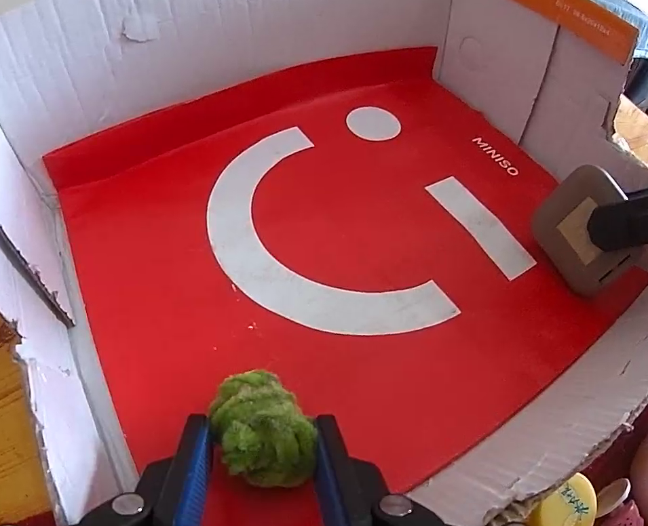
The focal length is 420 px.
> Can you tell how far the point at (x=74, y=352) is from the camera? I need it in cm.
13.9 cm
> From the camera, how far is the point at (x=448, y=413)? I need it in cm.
13.6 cm
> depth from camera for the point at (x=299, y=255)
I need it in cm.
17.4 cm
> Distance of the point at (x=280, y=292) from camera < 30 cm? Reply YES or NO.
YES
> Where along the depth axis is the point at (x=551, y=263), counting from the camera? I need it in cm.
18.3 cm
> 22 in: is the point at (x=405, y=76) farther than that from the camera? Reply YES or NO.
NO
